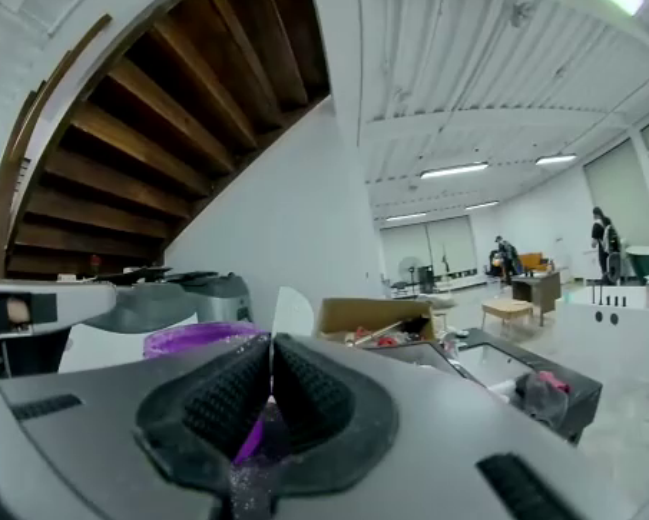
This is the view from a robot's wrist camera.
- the purple tub seen at column 198, row 338 camera range: 32 cm
- camera depth of the spot at column 154, row 337: 24 cm
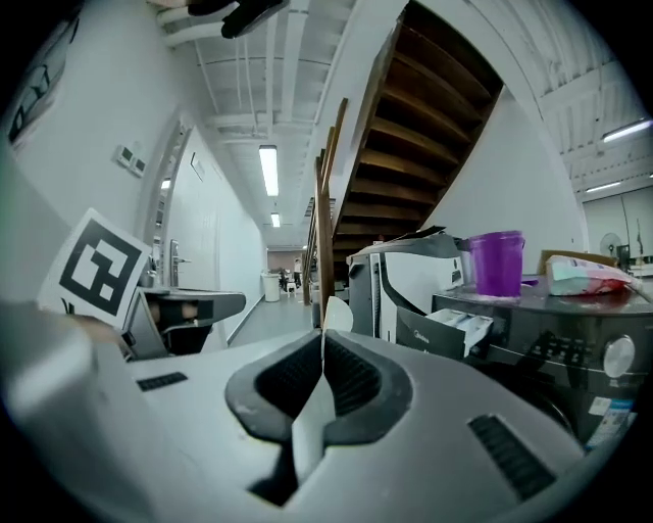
- the spot at column 270, row 130 camera range: 122 cm
- camera depth of the white appliance seen at column 400, row 278: 72 cm
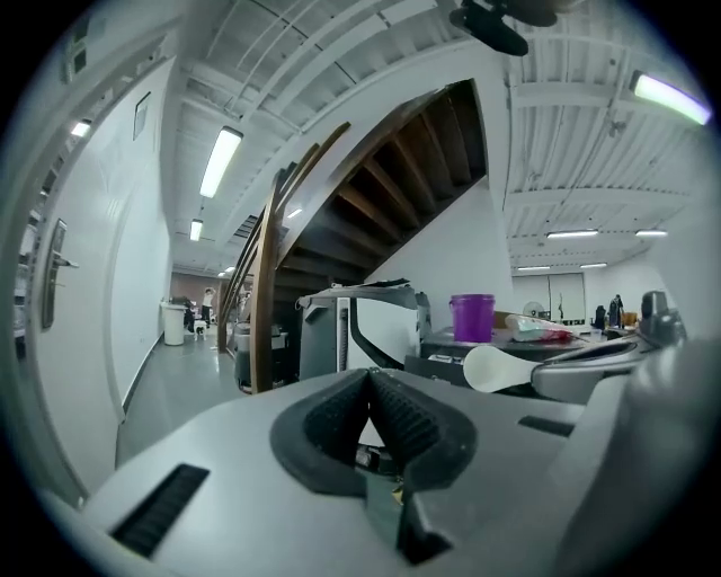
- the spot at column 349, row 201 camera range: 126 cm
- camera depth of the purple tub seen at column 472, row 318: 51 cm
